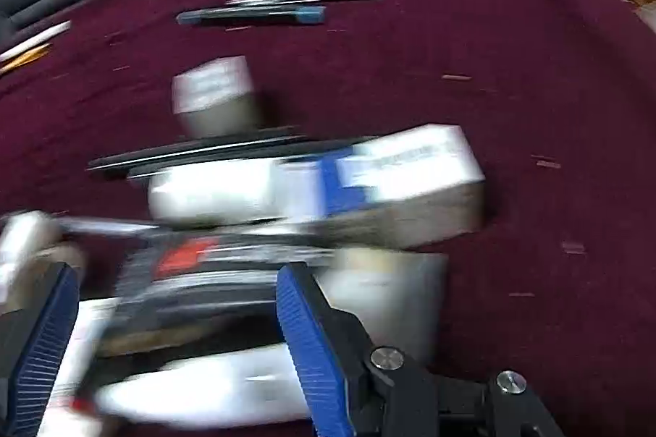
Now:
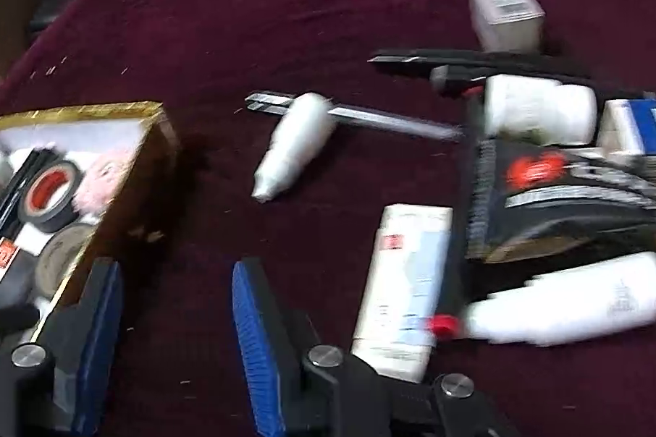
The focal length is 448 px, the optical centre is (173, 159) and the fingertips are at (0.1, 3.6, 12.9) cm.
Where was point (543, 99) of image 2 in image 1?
[212, 183]
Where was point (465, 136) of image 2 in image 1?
[154, 230]
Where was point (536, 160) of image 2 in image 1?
[184, 249]
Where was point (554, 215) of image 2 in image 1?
[164, 307]
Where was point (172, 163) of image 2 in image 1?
out of view
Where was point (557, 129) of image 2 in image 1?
[231, 209]
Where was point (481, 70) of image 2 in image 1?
[170, 163]
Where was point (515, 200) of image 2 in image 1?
[146, 293]
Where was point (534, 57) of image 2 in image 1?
[241, 134]
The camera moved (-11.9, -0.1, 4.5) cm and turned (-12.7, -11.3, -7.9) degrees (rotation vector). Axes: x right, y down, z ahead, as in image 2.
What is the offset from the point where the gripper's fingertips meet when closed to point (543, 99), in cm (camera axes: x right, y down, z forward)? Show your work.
Match in image 1: (212, 183)
Lens distortion: too large to triangulate
Depth by eye: about 16.1 cm
Right of the camera: about 18.0 cm
Down from the camera: about -2.9 cm
Offset = (right, down, depth) - fingertips = (18.0, -2.9, 16.1) - (0.1, 3.6, 12.9) = (17.9, -6.5, 3.2) cm
Is that point where the fingertips would close? no
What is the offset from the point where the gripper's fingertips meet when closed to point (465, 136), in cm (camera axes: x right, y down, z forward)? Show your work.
Match in image 1: (154, 230)
Lens distortion: too large to triangulate
Depth by eye: about 19.3 cm
Right of the camera: about 14.9 cm
Down from the camera: about -1.2 cm
Offset = (right, down, depth) - fingertips = (14.9, -1.2, 19.3) - (0.1, 3.6, 12.9) = (14.8, -4.8, 6.4) cm
Is that point where the fingertips would close? no
